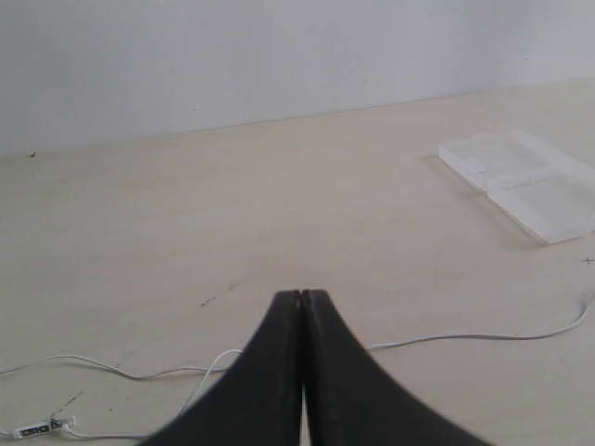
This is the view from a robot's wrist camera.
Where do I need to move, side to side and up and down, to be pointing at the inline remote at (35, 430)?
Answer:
17.0 cm left, 17.2 cm down
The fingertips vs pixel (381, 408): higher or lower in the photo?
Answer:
higher
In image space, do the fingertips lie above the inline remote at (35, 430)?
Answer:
yes
